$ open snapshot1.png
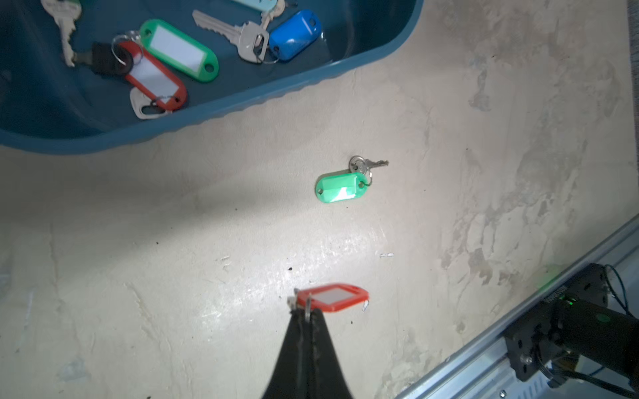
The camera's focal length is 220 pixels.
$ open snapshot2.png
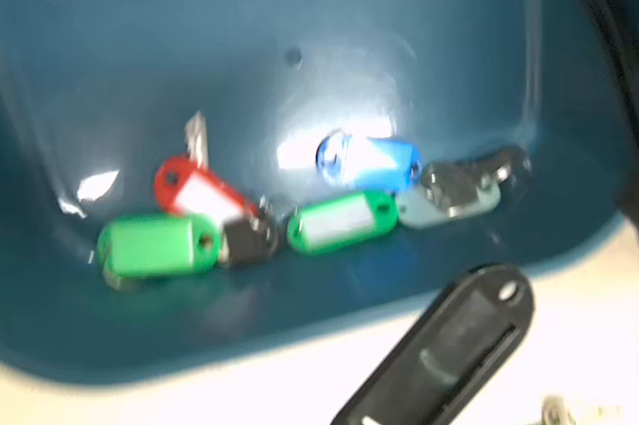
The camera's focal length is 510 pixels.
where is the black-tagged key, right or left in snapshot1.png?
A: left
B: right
A
